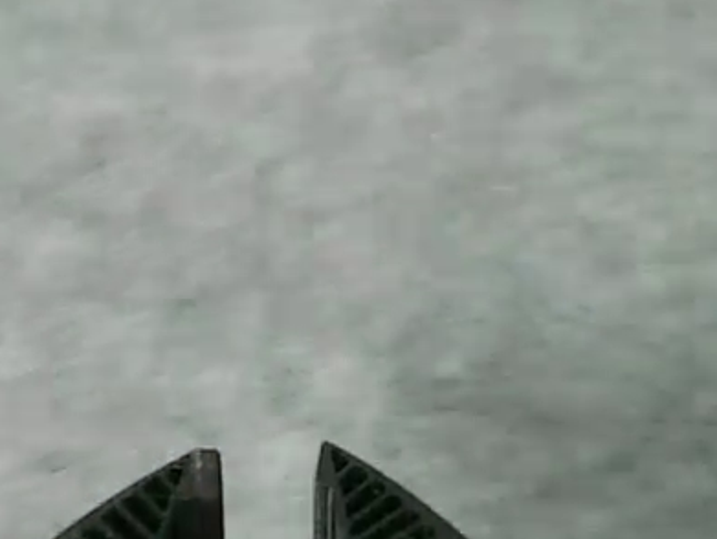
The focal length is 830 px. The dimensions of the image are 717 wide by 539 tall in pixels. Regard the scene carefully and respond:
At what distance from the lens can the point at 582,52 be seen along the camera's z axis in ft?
0.61

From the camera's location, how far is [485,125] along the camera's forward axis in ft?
0.61

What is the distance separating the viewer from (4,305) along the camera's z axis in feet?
0.62

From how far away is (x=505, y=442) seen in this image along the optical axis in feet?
0.58

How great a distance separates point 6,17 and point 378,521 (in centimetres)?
15.7

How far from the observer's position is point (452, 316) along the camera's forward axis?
0.18m

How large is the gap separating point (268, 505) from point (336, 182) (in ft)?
0.24

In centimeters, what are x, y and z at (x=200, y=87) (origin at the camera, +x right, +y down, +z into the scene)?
(-3.6, -4.2, 19.3)

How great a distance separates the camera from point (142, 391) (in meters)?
0.18

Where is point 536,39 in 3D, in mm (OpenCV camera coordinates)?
(37, -49, 187)

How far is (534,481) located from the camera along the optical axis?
0.572ft

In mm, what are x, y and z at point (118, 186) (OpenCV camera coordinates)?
(-56, -20, 192)

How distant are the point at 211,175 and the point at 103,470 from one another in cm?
7.1

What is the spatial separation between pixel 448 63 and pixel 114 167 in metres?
0.08

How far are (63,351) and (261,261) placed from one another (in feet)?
0.17

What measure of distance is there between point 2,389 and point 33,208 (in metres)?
0.04

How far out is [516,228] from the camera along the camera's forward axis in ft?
0.60

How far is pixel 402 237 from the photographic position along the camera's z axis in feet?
0.60
